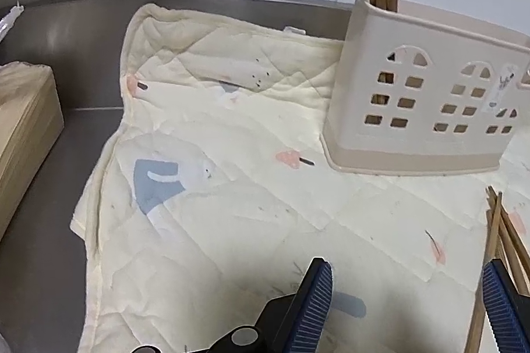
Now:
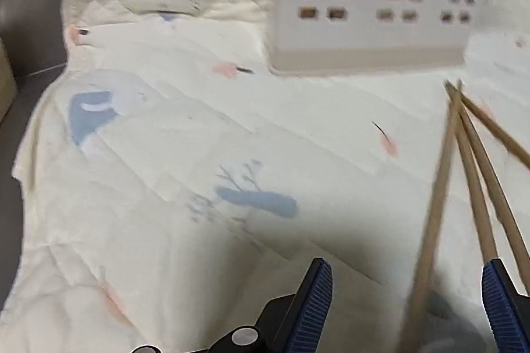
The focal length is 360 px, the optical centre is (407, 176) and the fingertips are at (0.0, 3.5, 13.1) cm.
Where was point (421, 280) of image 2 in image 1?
out of view
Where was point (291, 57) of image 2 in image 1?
[351, 156]
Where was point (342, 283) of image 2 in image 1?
out of view
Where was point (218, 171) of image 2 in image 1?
[291, 267]
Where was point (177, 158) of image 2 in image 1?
[250, 248]
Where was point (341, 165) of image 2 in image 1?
[399, 270]
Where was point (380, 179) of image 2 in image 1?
[431, 285]
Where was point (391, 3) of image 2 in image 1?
[447, 117]
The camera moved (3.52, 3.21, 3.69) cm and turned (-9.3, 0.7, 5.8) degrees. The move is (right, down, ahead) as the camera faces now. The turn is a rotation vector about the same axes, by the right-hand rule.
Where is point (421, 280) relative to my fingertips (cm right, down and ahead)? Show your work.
Match in image 1: out of view, so can't triangulate
Depth: about 16.9 cm
Right of the camera: about 0.7 cm
Down from the camera: about 5.1 cm
Offset = (right, down, depth) - fingertips = (0.7, 5.1, 16.9) - (0.0, 3.5, 13.1) = (0.7, 1.6, 3.8) cm
Between the fingers? no
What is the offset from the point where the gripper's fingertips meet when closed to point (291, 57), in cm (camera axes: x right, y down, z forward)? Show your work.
Match in image 1: (351, 156)
Lens distortion: too large to triangulate
Depth: about 26.0 cm
Right of the camera: about -9.0 cm
Down from the camera: about -9.3 cm
Offset = (right, down, depth) - fingertips = (-9.0, -9.3, 26.0) - (0.0, 3.5, 13.1) = (-9.0, -12.8, 12.9) cm
Between the fingers? no
